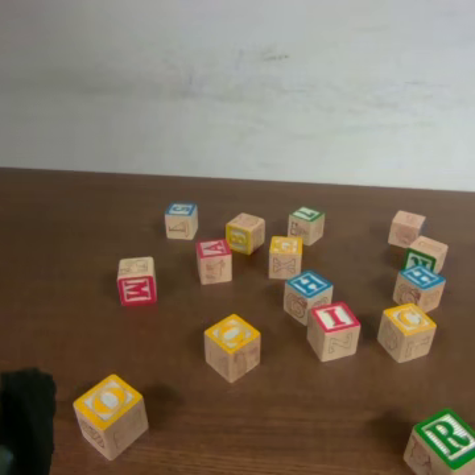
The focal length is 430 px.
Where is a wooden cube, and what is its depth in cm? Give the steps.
Position in the image: (110, 408)
Edges: (85, 438), (138, 391)
Apparent size = sqrt((138 - 85)^2 + (438 - 391)^2) = 71 px
Actual size: about 4.0 cm
Depth = focal length * actual size / apparent size = 430 * 4.0 / 71 = 24.2 cm
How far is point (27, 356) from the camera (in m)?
0.328
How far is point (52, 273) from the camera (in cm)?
42.5
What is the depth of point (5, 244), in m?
0.470
